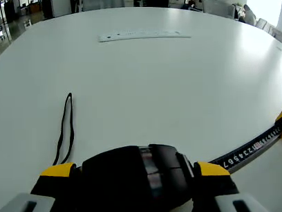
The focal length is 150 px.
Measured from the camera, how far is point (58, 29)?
18.88 inches

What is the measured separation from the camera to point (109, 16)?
1.975 feet

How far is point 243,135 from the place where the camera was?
0.176m

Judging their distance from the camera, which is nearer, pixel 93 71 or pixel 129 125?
pixel 129 125

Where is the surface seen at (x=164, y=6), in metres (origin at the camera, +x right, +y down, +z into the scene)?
(0.479, -1.978, 2.387)

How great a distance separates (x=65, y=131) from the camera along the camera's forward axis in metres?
0.172

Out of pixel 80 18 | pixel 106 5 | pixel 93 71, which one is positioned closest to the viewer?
pixel 93 71

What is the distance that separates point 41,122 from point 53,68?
151 millimetres

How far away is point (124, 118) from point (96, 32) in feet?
1.218

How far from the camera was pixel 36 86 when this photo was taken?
23.2cm

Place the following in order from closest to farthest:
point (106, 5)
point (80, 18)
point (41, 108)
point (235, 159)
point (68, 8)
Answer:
point (235, 159), point (41, 108), point (80, 18), point (106, 5), point (68, 8)

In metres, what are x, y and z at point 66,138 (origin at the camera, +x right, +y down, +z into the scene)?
(-0.094, 0.042, 0.166)

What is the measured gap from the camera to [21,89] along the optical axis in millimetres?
225

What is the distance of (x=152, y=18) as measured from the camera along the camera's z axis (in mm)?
584

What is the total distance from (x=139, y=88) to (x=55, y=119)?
14.1cm

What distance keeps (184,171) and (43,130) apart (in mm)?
185

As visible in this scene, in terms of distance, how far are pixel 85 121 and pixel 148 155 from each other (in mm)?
135

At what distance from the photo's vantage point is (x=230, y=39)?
1.610 feet

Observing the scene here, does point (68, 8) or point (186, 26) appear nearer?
point (186, 26)

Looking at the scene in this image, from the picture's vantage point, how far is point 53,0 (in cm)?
333.7

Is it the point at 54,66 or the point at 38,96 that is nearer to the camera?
the point at 38,96

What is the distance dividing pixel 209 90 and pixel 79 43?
1.156ft

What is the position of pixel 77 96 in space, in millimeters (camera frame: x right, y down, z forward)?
(-101, -14, 218)
